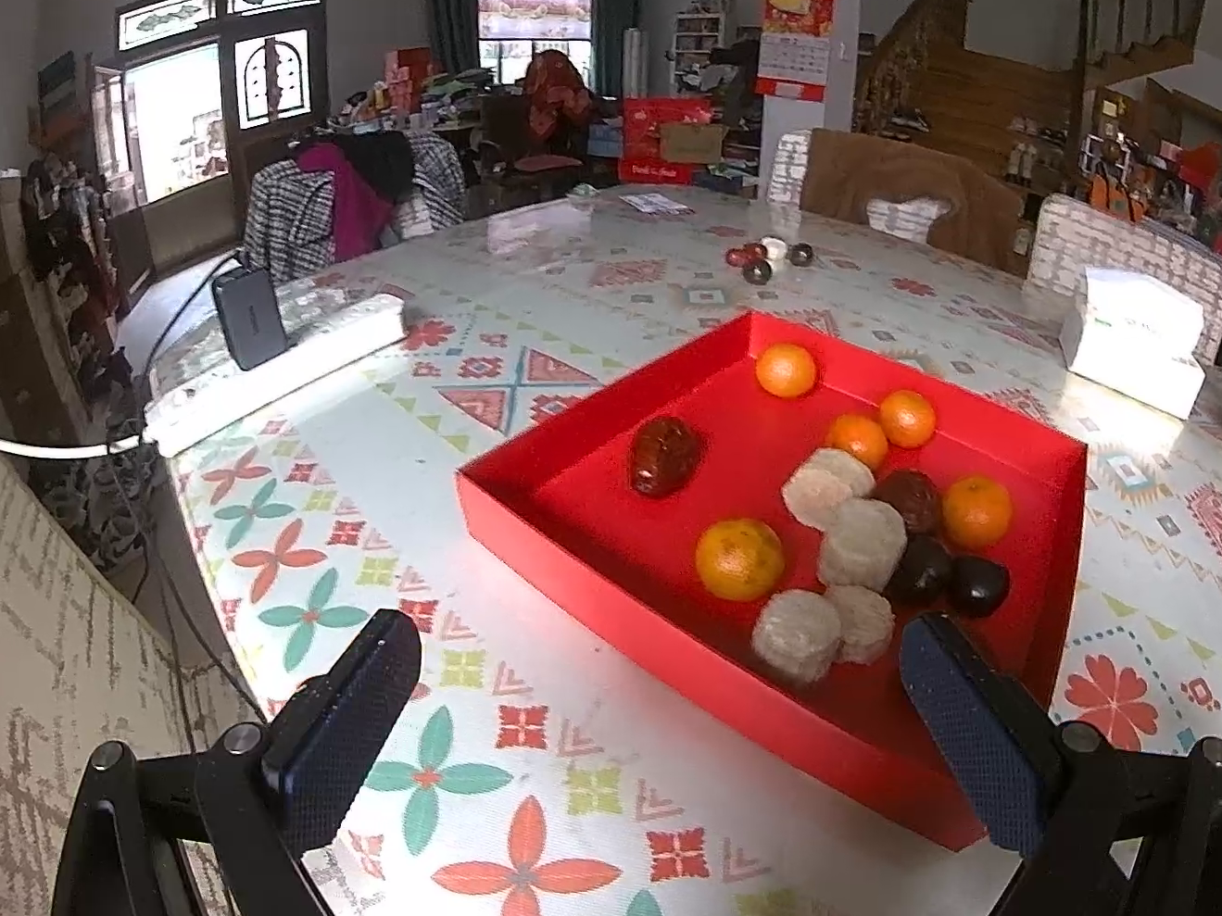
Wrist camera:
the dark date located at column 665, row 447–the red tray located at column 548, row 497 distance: 6 centimetres
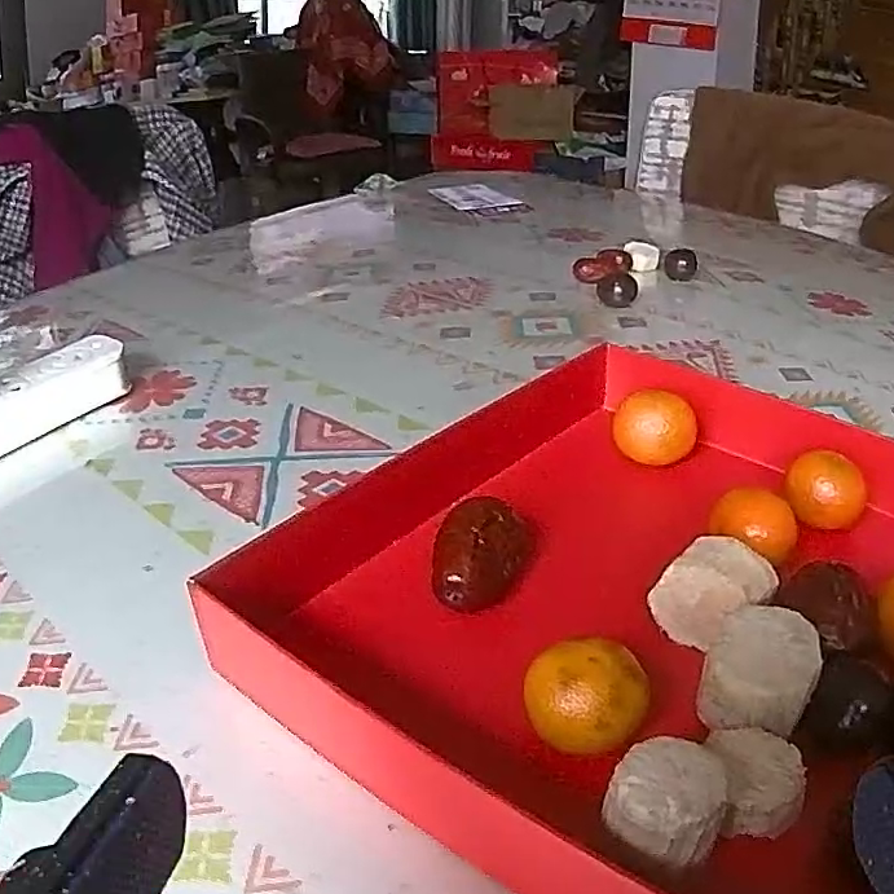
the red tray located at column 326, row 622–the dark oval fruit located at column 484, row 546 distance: 6 centimetres
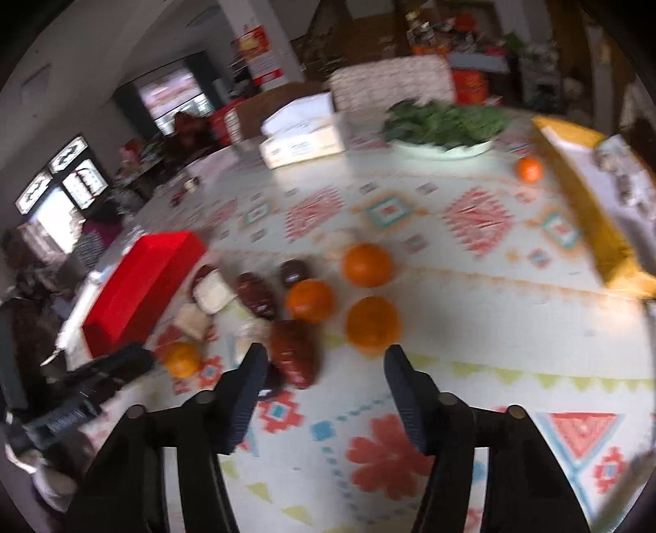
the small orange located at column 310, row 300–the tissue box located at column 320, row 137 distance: 31 centimetres
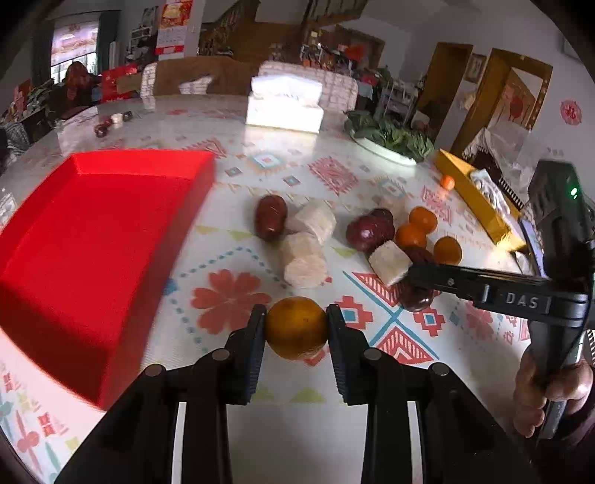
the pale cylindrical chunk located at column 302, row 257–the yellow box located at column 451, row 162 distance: 50 centimetres
